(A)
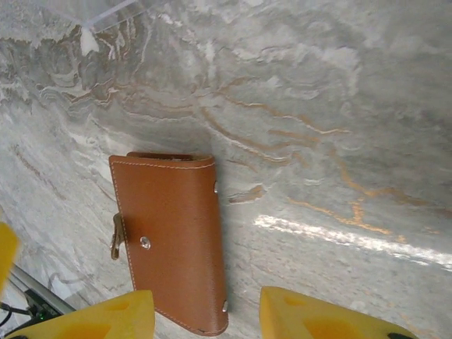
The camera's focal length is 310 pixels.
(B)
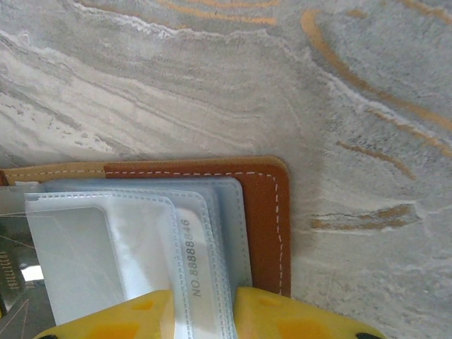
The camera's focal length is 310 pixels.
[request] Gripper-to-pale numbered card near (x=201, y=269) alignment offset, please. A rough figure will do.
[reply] Needs 2 millimeters left and 16 millimeters up to point at the pale numbered card near (x=201, y=269).
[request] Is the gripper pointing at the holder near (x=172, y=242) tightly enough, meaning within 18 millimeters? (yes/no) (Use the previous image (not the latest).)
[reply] No.
